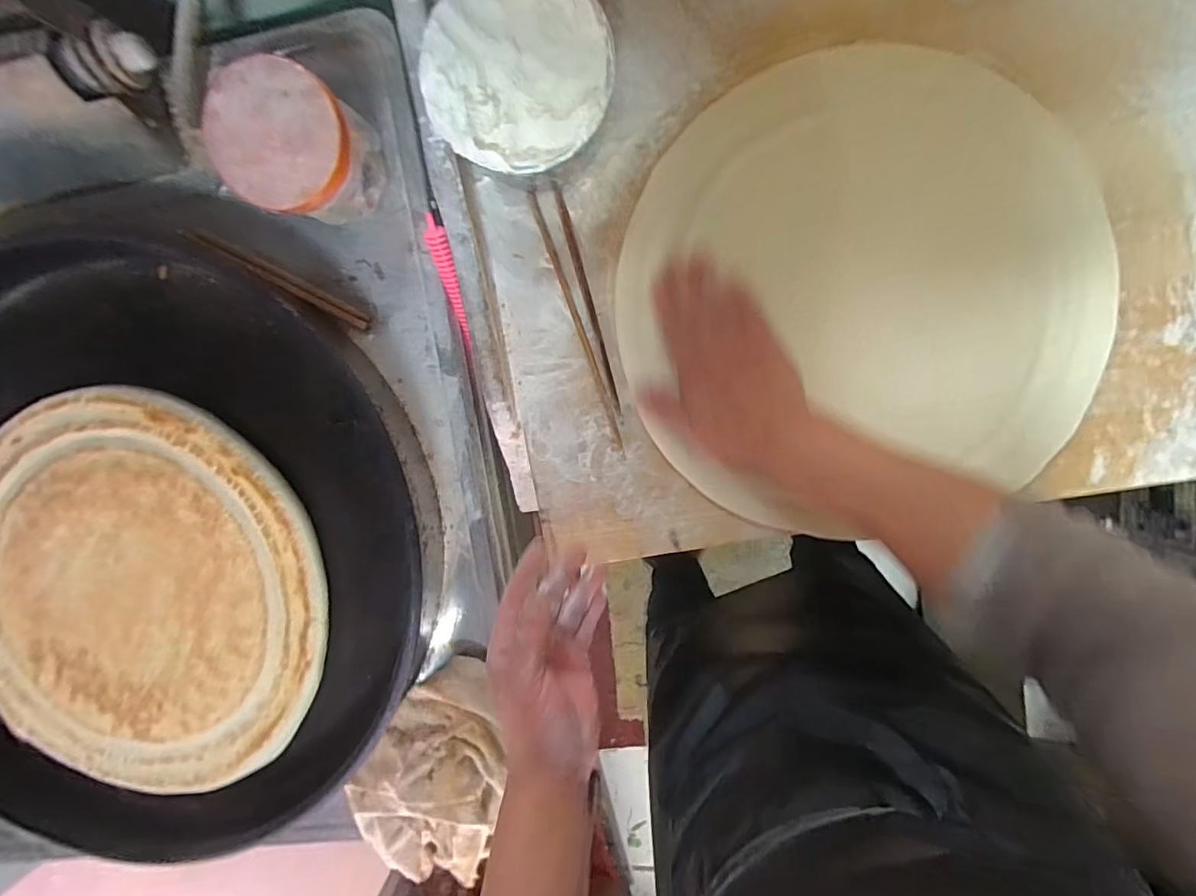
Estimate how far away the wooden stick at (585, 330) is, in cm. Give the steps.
Opposite edges: (533, 187), (624, 449)
True size ~ 23.7 cm
Size in pixels = sqrt((624 - 533)**2 + (449 - 187)**2) = 277 px
Focal length ~ 520 px
Depth = focal length * true size / size in pixels = 520 * 23.7 / 277 = 44.5 cm
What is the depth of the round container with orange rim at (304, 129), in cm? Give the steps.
Opposite edges: (201, 135), (377, 137)
True size ~ 13.5 cm
Size in pixels = sqrt((377 - 201)**2 + (137 - 135)**2) = 176 px
Depth = focal length * true size / size in pixels = 520 * 13.5 / 176 = 39.9 cm
